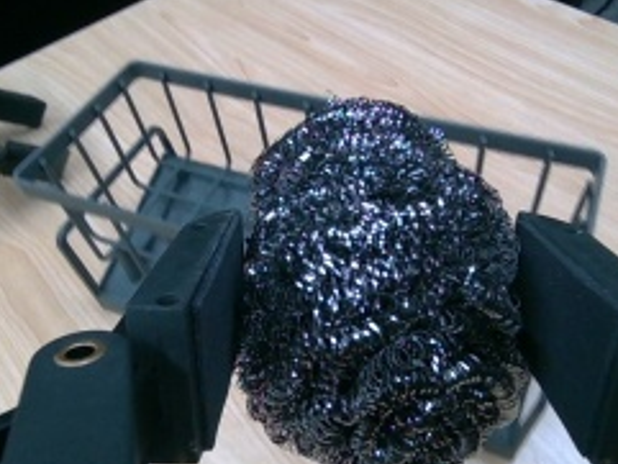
> Any steel wool scourer in view?
yep
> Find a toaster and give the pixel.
I can't tell, because I don't see any toaster.
